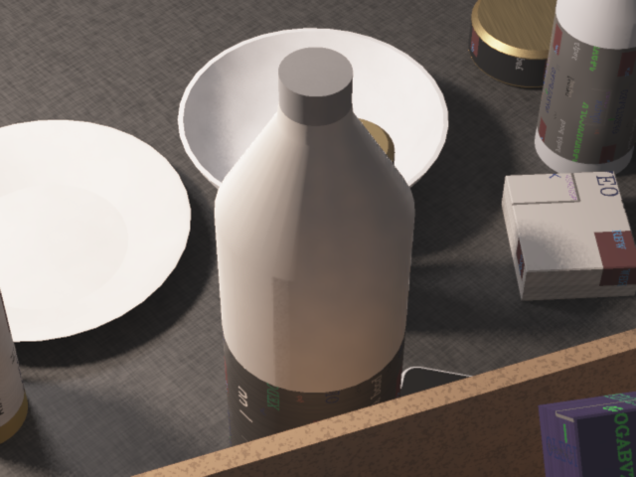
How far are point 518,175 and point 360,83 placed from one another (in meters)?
0.138

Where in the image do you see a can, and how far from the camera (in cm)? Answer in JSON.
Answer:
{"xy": [512, 40], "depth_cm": 101.6}

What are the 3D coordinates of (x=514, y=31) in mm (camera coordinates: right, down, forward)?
(139, -147, 1023)

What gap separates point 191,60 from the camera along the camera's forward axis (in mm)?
1053

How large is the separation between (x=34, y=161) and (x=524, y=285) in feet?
1.102

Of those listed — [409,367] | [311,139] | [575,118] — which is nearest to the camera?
[311,139]

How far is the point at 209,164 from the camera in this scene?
943mm

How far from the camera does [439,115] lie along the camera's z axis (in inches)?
37.29

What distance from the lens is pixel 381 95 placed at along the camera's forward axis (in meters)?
0.995

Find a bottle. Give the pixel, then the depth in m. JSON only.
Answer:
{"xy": [312, 259], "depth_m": 0.601}

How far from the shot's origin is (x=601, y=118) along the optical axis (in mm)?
931

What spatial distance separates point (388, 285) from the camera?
627 millimetres

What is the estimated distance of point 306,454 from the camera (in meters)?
0.569

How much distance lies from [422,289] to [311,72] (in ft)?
1.156

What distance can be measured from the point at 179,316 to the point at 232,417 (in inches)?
6.97

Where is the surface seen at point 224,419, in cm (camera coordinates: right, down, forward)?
(-5.5, 10.5, 83.9)

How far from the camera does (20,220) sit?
939 mm

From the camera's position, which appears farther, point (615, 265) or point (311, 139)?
point (615, 265)

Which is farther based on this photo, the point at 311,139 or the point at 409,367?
the point at 409,367
